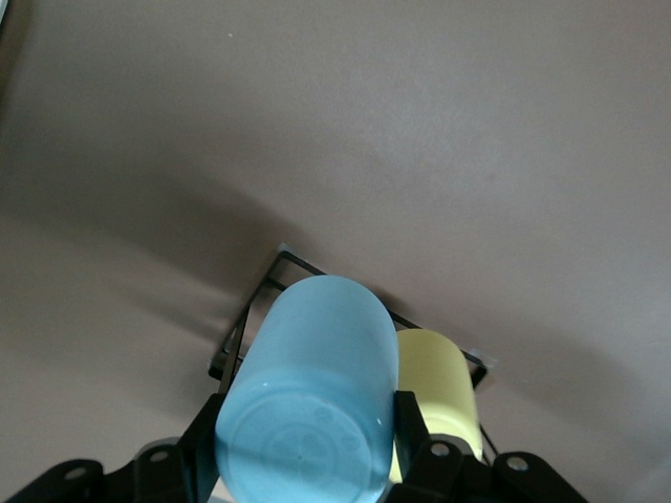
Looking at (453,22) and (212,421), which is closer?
(212,421)

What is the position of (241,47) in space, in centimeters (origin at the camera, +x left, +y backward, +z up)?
(6.8, -28.4, 14.7)

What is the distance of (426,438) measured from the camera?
0.121m

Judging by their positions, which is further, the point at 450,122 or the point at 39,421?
the point at 39,421

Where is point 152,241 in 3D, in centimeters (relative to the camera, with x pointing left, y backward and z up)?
(14.9, -32.4, 1.2)

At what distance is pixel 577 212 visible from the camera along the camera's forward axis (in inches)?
13.93

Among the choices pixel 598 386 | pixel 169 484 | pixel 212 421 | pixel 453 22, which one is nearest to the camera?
pixel 169 484

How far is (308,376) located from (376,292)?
0.788ft

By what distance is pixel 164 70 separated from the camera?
28.4cm

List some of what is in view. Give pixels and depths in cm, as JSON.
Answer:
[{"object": "blue cup", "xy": [309, 410], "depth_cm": 12.3}, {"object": "yellow cup", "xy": [439, 393], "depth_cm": 24.8}]

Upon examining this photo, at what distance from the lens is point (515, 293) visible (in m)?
0.376

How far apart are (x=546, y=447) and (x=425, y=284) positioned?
10.00 inches

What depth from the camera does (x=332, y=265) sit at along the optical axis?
0.347 meters

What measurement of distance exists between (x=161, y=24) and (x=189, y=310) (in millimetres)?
217

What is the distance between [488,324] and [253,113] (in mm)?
279

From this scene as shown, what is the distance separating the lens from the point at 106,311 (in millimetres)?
340

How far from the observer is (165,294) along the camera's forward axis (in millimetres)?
341

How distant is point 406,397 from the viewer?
0.148 m
